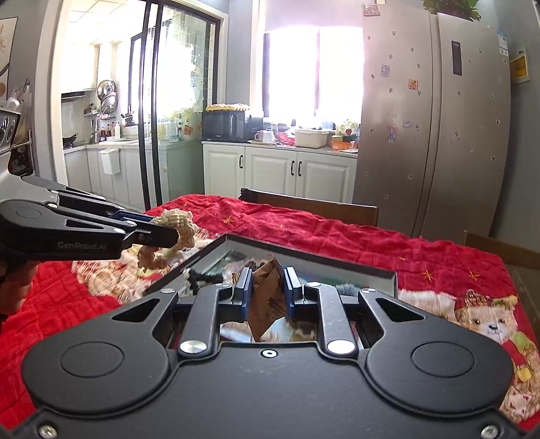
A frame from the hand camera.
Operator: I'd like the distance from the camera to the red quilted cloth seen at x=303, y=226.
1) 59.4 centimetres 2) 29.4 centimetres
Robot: 1
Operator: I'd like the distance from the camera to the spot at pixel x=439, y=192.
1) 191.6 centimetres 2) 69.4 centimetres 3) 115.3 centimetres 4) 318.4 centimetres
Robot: 3
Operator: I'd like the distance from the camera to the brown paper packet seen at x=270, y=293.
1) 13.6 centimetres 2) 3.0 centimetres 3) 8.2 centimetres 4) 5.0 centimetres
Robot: 1
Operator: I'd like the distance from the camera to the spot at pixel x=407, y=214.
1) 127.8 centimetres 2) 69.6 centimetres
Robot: 1
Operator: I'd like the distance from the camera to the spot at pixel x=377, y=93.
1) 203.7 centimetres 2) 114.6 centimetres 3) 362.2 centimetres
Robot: 2
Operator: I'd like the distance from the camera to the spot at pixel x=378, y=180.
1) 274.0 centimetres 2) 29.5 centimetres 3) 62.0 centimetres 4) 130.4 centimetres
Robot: 4
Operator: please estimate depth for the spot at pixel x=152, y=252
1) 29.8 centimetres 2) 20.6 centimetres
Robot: 2
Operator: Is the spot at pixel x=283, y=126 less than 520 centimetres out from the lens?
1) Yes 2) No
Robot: 1
